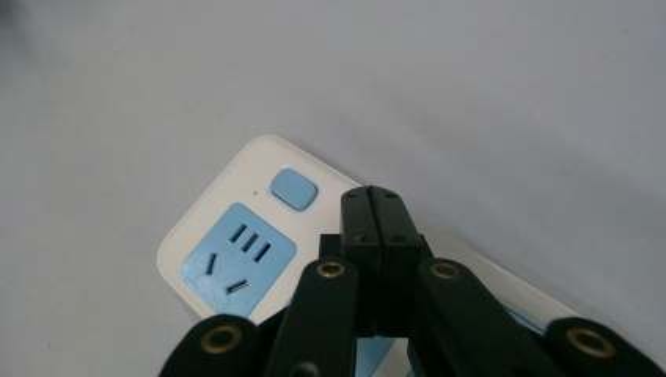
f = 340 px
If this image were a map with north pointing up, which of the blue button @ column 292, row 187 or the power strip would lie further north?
the blue button
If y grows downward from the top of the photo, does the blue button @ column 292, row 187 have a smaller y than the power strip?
yes
